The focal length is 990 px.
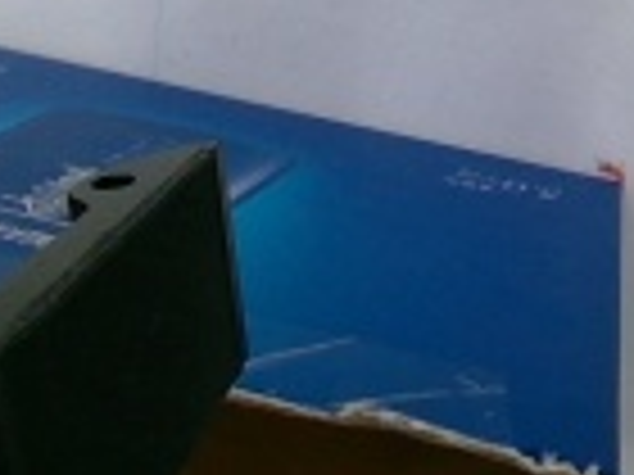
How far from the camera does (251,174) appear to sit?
0.267m

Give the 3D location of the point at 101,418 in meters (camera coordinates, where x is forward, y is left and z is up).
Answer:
(0.084, 0.016, -0.014)

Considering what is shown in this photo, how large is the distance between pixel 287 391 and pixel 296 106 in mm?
170

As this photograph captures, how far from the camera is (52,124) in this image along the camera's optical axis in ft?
0.910

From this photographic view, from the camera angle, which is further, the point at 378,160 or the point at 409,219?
the point at 378,160

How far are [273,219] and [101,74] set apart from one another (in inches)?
4.80

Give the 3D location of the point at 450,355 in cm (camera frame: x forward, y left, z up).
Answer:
(18.7, -2.5, -2.2)

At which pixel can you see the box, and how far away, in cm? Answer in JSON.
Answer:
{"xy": [292, 237], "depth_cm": 22.9}

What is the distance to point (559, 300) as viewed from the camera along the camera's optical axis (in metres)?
0.215

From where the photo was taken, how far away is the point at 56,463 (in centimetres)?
7.8

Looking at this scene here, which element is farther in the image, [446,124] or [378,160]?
[446,124]

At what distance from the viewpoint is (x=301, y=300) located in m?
0.202

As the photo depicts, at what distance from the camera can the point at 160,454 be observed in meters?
0.094

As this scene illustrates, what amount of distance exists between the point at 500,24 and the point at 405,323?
13.7cm

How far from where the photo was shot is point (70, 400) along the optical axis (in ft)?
0.262

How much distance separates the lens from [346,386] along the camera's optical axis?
6.86 inches

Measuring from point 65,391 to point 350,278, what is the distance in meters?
0.138
